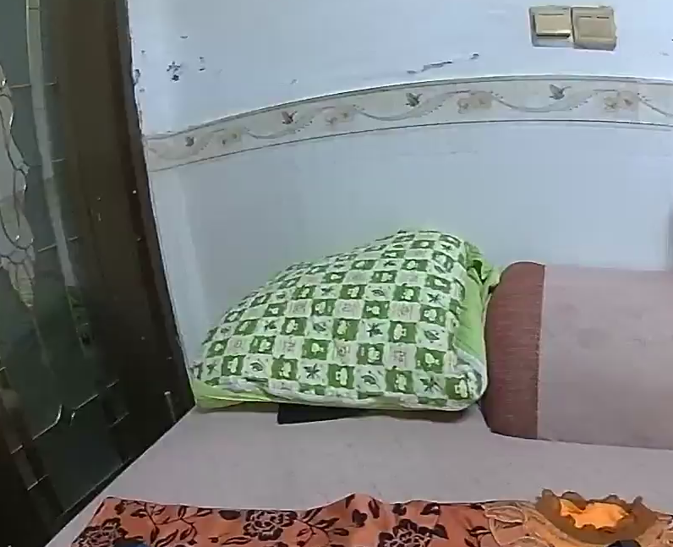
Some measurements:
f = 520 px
Point (320,321) lies at roughly 879mm from the camera.
For point (295,271) versus point (385,429), closer to the camera is point (385,429).
Going straight from point (489,375) to point (320,321) covers 299mm.
Comparing point (373,143) with point (161,419), the nearer to the camera is point (373,143).
